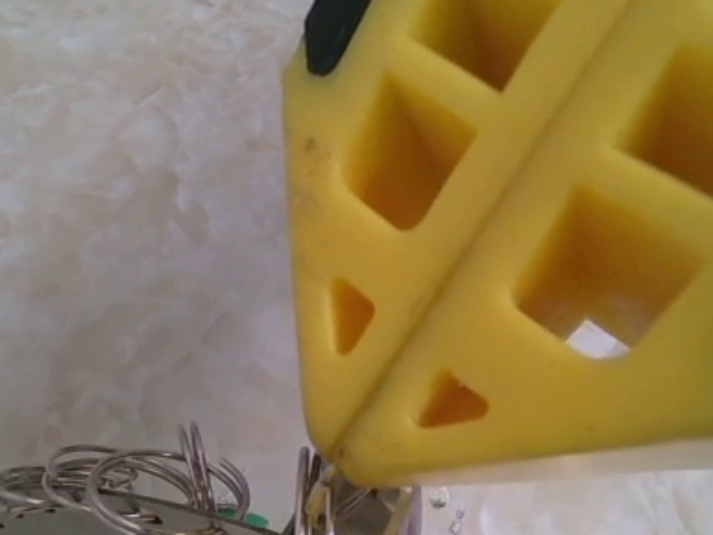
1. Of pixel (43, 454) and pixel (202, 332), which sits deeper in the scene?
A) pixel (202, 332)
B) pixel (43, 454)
A)
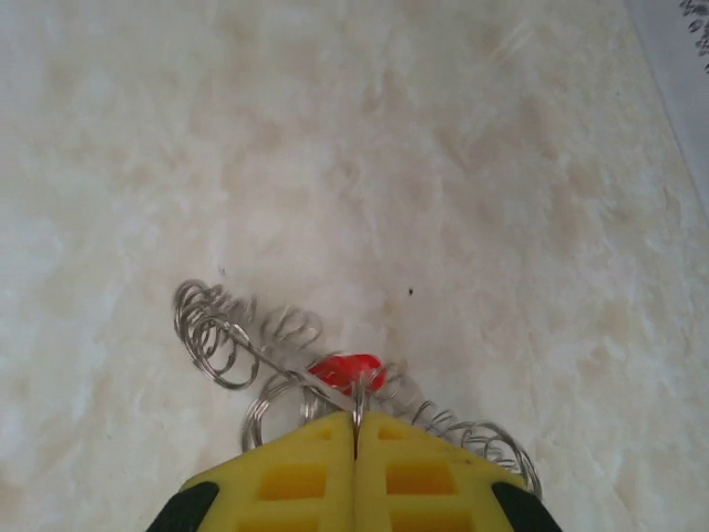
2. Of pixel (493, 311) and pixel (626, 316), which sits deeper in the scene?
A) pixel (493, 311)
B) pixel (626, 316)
B)
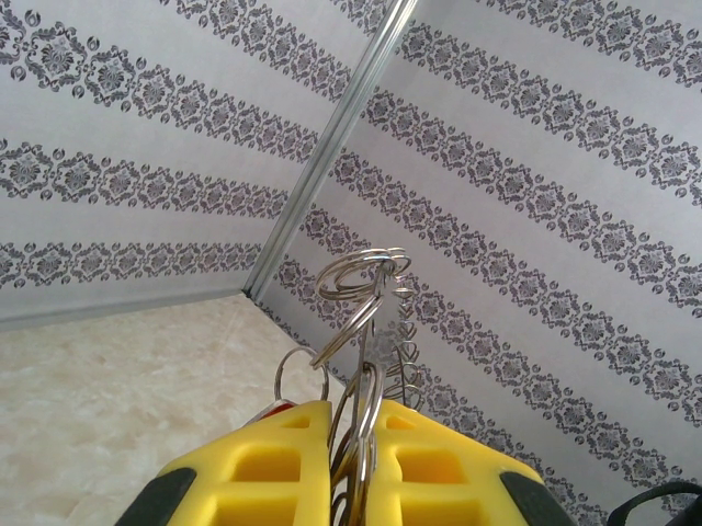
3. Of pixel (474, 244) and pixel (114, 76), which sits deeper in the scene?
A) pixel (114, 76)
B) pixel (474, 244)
B)
